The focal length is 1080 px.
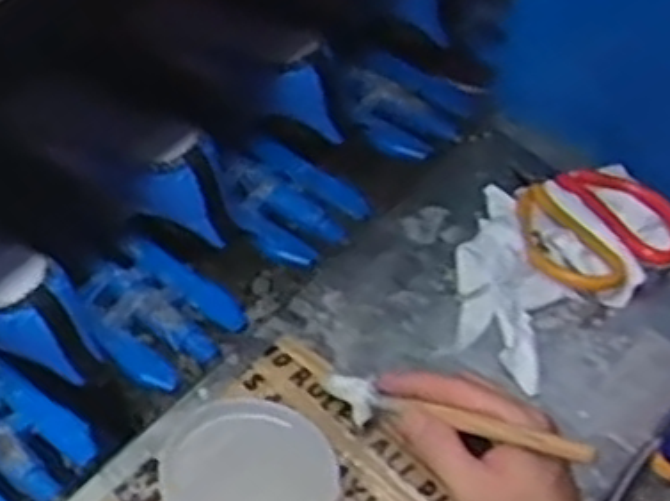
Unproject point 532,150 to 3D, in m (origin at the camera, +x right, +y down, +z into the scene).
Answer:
(0.149, -0.076, 0.836)

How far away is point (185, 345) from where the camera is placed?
75.5 cm

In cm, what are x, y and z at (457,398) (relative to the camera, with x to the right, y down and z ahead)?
(6.9, 8.3, 60.8)

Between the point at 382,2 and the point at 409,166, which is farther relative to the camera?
the point at 382,2

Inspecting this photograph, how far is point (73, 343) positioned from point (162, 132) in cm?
16.8

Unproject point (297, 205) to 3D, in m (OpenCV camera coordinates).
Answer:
(-0.029, -0.035, 0.841)

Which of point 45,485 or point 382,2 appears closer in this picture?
point 45,485

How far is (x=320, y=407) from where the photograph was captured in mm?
673

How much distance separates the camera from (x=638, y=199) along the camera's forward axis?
797 millimetres

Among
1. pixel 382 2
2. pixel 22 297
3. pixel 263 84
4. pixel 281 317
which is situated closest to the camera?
pixel 22 297

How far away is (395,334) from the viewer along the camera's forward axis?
2.370 ft

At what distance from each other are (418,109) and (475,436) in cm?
40.0

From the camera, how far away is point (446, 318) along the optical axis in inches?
29.23

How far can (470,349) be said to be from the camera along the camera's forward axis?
73.1 centimetres

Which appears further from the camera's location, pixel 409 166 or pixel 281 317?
pixel 409 166

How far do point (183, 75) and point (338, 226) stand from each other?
0.191 metres

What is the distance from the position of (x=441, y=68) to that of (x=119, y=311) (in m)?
0.374

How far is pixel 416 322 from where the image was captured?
735mm

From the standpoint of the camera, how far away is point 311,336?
72.3 centimetres

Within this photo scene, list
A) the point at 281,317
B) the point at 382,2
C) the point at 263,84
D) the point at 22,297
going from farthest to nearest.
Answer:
the point at 382,2
the point at 263,84
the point at 281,317
the point at 22,297

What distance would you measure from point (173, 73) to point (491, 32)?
0.932 ft

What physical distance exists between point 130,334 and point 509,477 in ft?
0.998

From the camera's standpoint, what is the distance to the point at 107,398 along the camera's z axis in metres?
0.844
